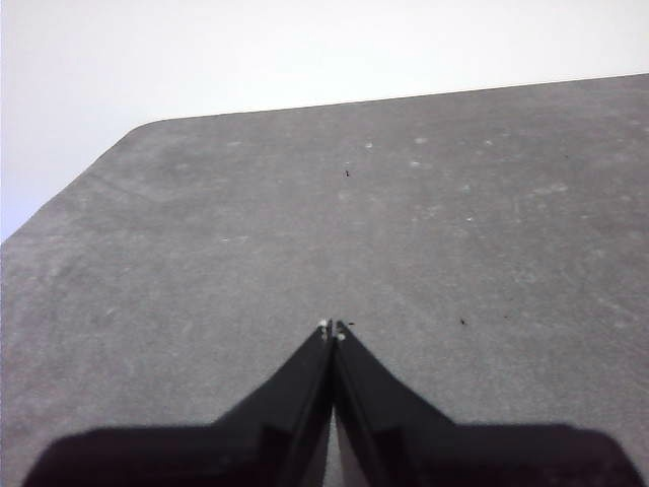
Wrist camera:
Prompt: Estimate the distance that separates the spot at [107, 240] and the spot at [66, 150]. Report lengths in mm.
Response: ~450 millimeters

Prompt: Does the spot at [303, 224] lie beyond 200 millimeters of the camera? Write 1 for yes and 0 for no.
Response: 1

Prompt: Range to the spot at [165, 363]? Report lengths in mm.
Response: ~299 millimeters

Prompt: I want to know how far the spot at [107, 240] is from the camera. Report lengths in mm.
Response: ~444 millimeters

